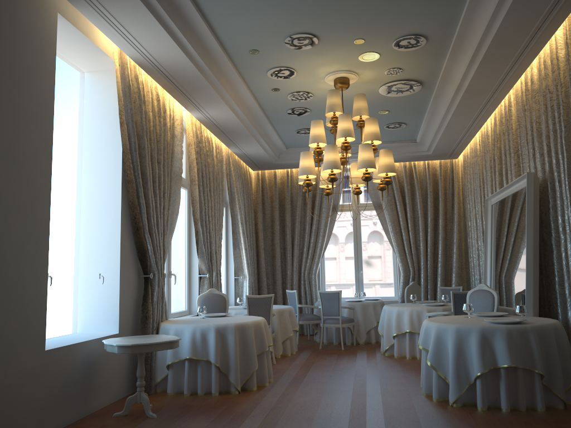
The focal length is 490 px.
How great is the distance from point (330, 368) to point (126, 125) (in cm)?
454

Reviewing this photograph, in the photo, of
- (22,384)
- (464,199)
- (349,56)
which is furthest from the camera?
(464,199)

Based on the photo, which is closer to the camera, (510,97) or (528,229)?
(528,229)

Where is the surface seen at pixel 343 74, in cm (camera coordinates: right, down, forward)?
(84, -202, 717)

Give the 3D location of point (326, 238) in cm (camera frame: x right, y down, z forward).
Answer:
(101, 61, 1213)

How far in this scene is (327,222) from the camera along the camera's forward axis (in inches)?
470

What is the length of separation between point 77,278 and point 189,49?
3.10 m

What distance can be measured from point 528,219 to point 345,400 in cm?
317

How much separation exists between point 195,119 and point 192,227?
1909 millimetres

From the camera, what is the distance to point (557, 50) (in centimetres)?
587

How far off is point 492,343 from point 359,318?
5.04 metres

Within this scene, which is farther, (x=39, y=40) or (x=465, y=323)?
(x=465, y=323)

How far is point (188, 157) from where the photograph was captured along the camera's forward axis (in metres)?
8.40

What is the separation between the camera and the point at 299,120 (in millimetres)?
9377

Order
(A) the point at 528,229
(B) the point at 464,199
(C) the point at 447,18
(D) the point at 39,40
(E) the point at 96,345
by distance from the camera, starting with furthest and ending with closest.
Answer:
(B) the point at 464,199 > (A) the point at 528,229 > (C) the point at 447,18 > (E) the point at 96,345 > (D) the point at 39,40

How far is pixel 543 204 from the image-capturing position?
647cm

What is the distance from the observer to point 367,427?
4.51m

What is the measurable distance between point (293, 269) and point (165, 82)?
20.7ft

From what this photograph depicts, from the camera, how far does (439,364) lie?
17.8ft

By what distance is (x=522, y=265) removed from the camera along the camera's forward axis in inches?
258

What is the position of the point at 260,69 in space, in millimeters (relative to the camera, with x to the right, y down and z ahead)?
(-360, -2056, 7025)

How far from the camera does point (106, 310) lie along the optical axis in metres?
5.92
